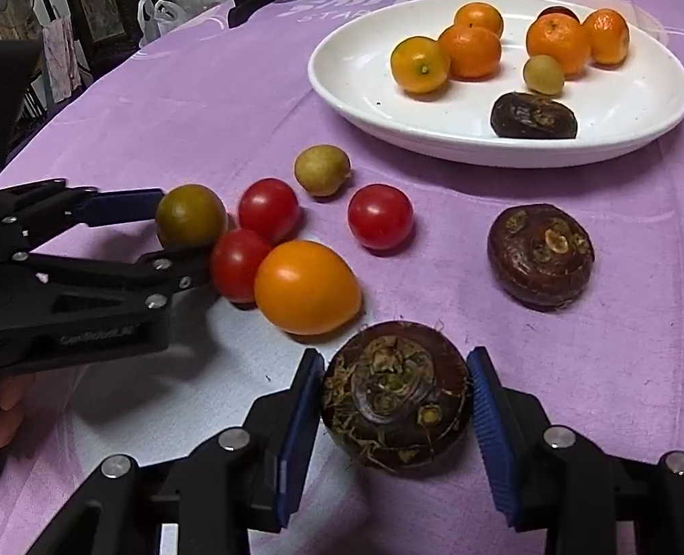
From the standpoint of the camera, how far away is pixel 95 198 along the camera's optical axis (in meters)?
0.194

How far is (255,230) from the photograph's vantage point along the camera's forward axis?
0.186m

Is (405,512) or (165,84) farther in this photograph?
(165,84)

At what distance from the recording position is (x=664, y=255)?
13.9 centimetres

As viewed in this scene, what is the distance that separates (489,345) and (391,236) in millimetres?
60

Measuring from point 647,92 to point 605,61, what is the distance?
46 mm

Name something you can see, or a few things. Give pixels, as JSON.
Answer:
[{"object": "dark brown water chestnut", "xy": [398, 394]}]

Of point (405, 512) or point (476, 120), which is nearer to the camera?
point (405, 512)

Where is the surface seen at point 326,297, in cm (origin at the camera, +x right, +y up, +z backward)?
(-0.6, -0.7, -14.6)

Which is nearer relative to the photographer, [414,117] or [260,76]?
[414,117]

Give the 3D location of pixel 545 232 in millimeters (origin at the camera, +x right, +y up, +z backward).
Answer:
(75, 16, -141)

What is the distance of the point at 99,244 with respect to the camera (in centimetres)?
23.9

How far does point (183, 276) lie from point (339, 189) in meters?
0.093

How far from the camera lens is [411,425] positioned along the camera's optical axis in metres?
0.099

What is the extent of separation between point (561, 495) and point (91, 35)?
210.6cm

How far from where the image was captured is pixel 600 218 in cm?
16.1

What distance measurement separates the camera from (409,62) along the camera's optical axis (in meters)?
0.222

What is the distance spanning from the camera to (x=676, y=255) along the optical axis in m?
0.136
